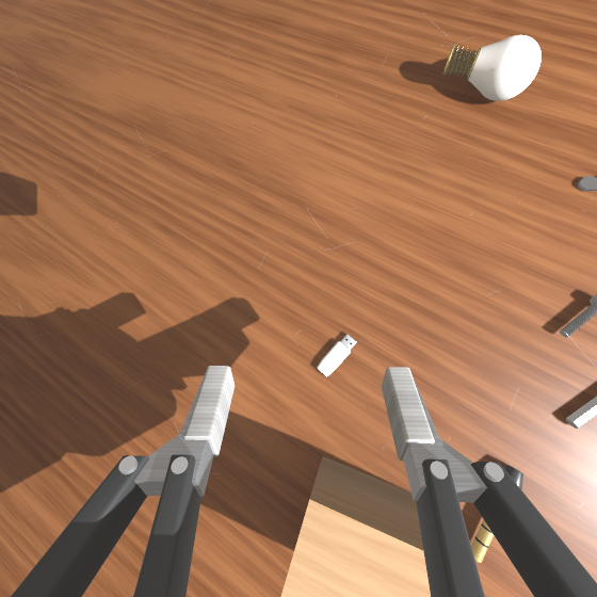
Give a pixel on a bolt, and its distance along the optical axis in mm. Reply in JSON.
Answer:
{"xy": [580, 319], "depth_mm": 165}

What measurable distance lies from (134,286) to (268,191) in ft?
0.413

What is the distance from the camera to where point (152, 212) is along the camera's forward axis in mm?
238

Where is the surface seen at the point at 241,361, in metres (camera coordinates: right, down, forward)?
(-0.039, 0.043, 0.203)

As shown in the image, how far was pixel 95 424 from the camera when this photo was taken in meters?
0.214

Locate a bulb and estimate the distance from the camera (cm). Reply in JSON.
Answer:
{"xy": [498, 66], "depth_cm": 17.9}

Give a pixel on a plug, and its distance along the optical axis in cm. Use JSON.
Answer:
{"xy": [336, 355], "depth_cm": 18.7}

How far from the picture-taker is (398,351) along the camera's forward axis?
18.6 cm

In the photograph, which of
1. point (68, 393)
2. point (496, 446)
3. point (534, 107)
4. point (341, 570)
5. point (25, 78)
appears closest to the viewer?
point (341, 570)

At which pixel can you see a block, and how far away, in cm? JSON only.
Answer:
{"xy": [357, 539], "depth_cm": 12.2}

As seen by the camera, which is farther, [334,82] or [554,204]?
[334,82]

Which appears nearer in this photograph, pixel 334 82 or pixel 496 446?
pixel 496 446

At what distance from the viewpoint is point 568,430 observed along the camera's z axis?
16.2cm

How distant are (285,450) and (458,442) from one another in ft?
0.338

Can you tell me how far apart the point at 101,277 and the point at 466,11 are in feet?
1.130

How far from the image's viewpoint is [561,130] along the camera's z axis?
0.192 metres

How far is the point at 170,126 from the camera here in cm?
25.1

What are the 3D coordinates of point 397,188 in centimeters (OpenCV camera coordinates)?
(6.8, -7.7, 20.5)

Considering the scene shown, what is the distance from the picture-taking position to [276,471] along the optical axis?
18.6 centimetres

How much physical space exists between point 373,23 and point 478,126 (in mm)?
121

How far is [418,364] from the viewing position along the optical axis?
0.598ft
